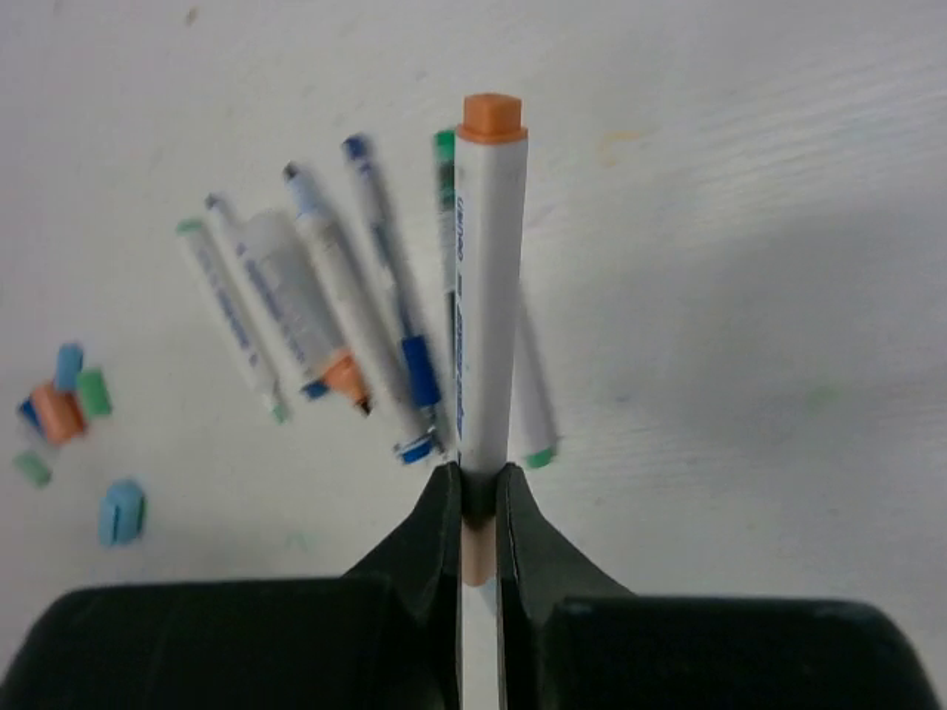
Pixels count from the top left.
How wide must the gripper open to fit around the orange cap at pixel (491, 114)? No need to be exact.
0.01 m
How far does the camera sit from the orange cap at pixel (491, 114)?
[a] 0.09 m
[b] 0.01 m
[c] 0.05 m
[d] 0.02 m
[a] 0.09 m
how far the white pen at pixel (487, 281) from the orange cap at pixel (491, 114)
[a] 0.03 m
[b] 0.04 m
[a] 0.03 m
